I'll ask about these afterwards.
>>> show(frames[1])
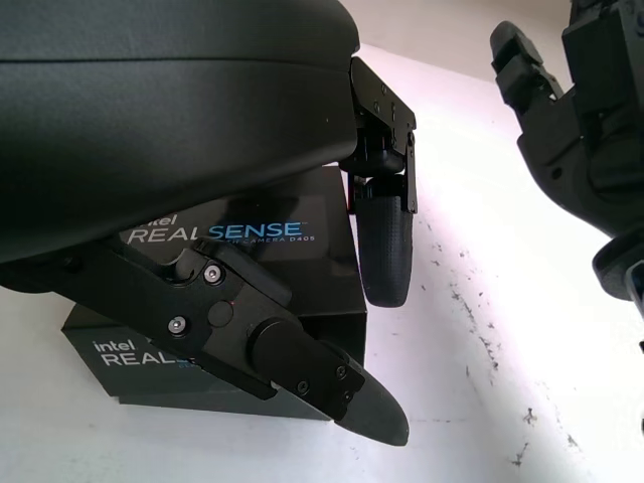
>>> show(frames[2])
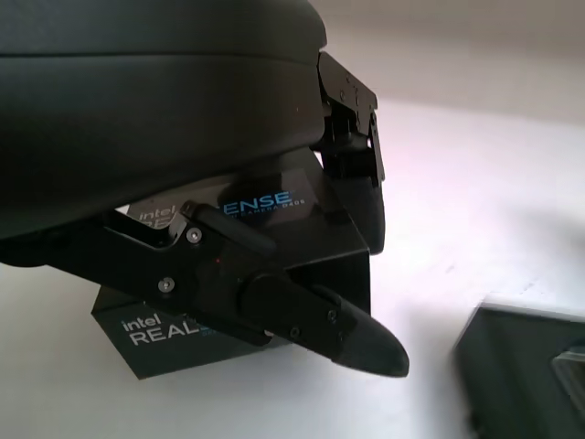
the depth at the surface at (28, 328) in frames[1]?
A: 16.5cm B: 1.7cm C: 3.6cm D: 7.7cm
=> A
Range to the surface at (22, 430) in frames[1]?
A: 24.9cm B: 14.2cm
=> B
